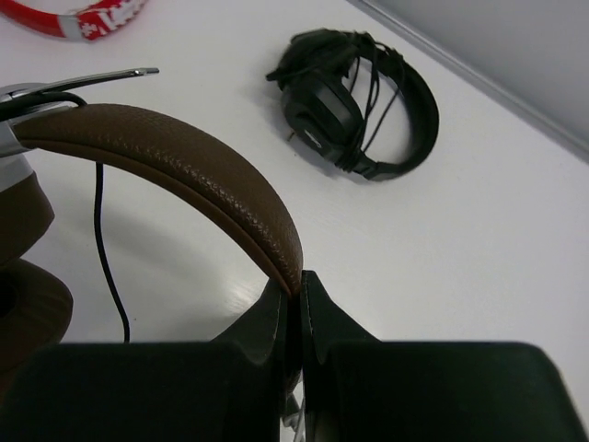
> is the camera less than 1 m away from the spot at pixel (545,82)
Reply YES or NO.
YES.
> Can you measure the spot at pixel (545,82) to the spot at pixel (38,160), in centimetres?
About 63.2 cm.
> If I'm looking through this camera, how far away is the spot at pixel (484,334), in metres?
About 0.416 m.
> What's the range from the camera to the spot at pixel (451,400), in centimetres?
About 3.1 cm.
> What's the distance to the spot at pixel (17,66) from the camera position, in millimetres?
About 338 mm.
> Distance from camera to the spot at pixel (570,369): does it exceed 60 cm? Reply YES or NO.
NO.
